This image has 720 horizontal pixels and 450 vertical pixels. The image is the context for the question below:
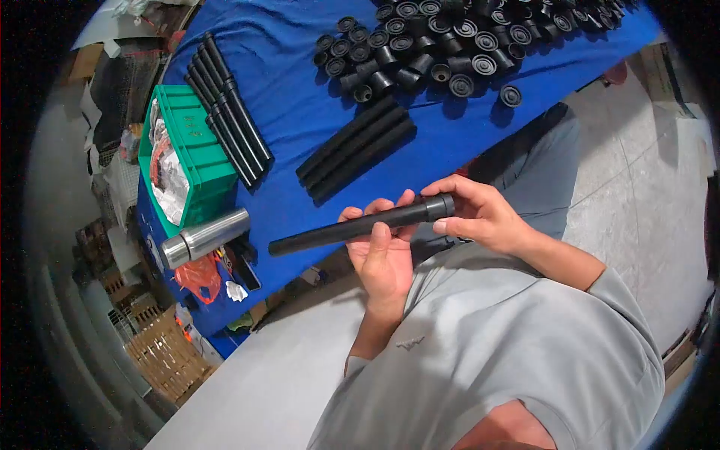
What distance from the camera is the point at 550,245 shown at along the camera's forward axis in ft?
0.76

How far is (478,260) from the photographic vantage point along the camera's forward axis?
32.9 centimetres

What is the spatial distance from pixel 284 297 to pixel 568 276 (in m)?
1.48

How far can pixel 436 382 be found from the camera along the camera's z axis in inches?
7.30

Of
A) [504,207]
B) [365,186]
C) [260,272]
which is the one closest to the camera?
[504,207]

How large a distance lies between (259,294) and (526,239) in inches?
26.85

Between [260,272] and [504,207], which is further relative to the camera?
[260,272]

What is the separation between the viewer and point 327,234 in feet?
0.97

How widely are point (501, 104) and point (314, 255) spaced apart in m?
0.52

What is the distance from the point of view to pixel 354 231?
0.961ft

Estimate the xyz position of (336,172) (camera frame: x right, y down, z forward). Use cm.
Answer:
(-6.3, -9.7, 39.0)

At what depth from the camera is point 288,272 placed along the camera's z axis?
582 mm

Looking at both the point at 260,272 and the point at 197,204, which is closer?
the point at 197,204

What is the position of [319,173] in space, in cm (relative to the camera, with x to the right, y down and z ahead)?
(-9.5, -9.8, 39.5)

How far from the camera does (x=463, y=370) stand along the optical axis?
0.18 m

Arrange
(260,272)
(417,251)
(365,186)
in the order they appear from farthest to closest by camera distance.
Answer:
(260,272) > (417,251) > (365,186)

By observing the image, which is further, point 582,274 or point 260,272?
point 260,272

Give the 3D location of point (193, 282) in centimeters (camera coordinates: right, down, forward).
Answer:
(-55.4, 16.7, 53.4)

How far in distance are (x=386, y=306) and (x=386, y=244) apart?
0.10m

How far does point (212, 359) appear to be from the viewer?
1.14m

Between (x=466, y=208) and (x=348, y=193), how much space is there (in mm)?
209

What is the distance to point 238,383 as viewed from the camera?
24.46 inches

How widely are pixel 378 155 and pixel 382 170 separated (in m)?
0.03
